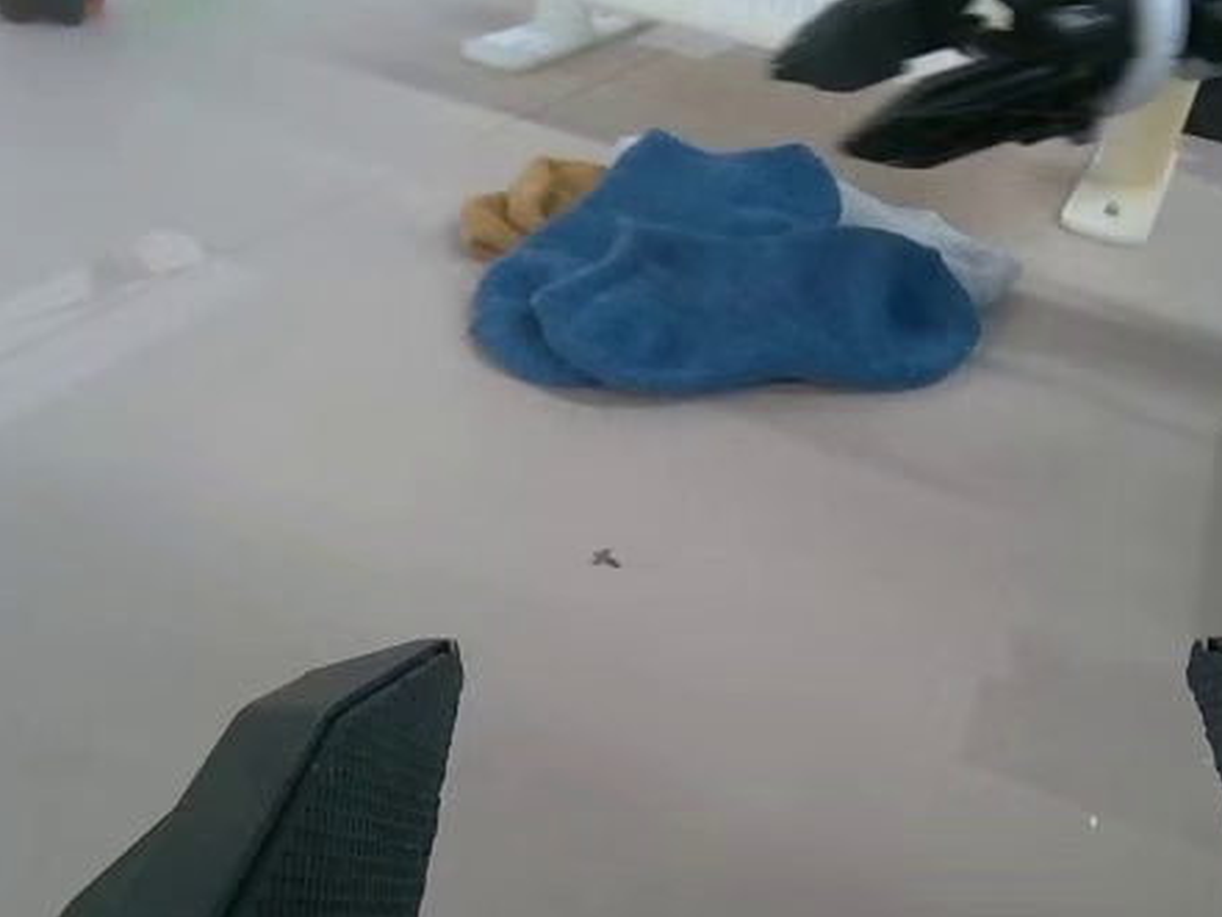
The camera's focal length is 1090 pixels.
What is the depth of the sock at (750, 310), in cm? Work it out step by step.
Actual size ≈ 16.2 cm
Edge pixels: (533, 306), (976, 316)
Size in pixels = √((976 − 533)² + (316 − 306)²) = 443 px
Distance = focal length × actual size ÷ size in pixels = 1090 × 16.2 ÷ 443 = 39.9 cm
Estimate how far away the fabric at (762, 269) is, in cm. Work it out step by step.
Actual size ≈ 16.4 cm
Edge pixels: (509, 255), (954, 280)
Size in pixels = √((954 − 509)² + (280 − 255)²) = 446 px
Distance = focal length × actual size ÷ size in pixels = 1090 × 16.4 ÷ 446 = 40.1 cm
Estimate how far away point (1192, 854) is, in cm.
23.3
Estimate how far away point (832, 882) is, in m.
0.216
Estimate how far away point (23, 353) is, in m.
0.334
